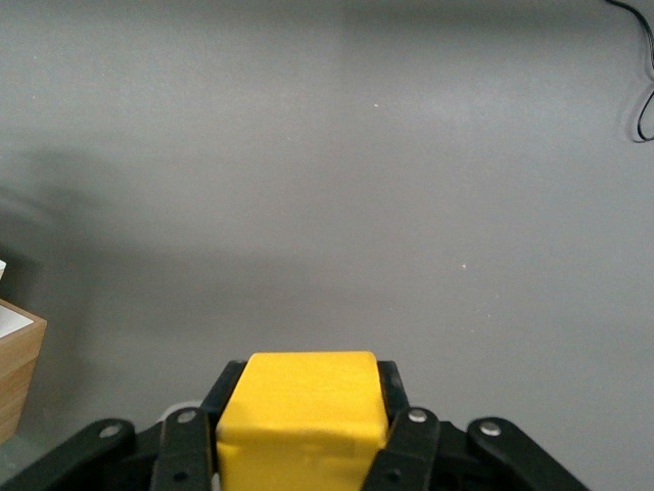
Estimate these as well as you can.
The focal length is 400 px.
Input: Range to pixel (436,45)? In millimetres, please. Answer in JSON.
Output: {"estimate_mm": 509}
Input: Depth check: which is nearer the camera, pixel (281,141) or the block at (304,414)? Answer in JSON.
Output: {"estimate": "block at (304,414)"}
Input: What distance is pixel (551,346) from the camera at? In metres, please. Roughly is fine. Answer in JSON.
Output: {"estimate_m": 0.58}
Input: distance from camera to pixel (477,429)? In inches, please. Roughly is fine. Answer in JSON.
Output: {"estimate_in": 4}
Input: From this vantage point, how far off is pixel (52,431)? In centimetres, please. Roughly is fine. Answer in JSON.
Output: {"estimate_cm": 73}
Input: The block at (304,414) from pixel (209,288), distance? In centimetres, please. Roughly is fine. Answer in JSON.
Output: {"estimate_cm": 55}
